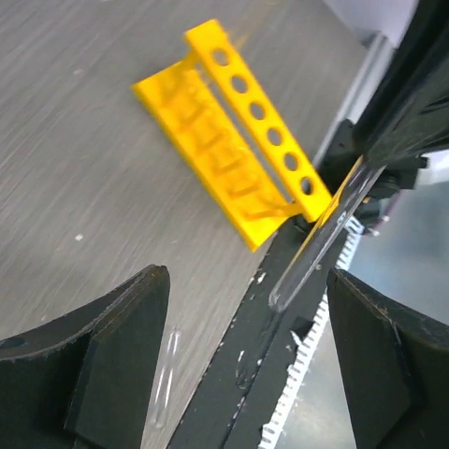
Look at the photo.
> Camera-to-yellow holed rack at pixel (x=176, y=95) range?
0.416m
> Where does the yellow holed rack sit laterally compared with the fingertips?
0.084m left
